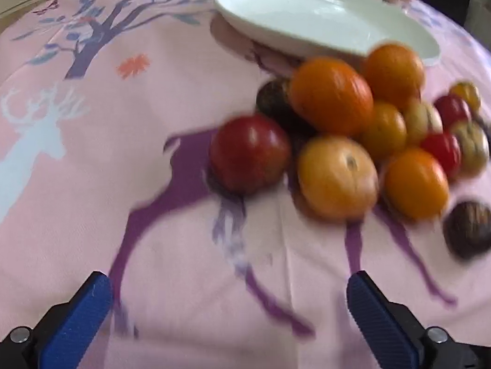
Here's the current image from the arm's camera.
Distance between the red apple located at column 250, row 160 and the pink deer-print tablecloth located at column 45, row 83 please
Report lengths in inches. No need to be exact.
Answer:
Around 9 in.
Where along the depth axis is the red apple, counting from the camera in inches? No need to be exact.
Answer:
Around 5 in.
Tell me which of the empty white plate and the pink deer-print tablecloth sits nearer to the lens.
Answer:
The pink deer-print tablecloth.
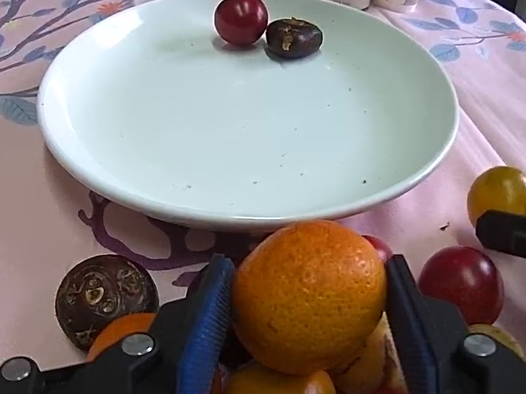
Distance between the white plate located at column 177, row 138 and the brown round fruit located at column 106, row 299 please
Report lengths in inches. No need to be exact.
Answer:
Around 4 in.
Where along the depth axis is the red plum, counting from the camera in inches? No need to be exact.
Answer:
Around 12 in.
Tell me which of the dark chestnut-like fruit located at column 293, row 37 and the brown round fruit located at column 106, row 299 sits nearer to the lens.
Answer:
The brown round fruit.
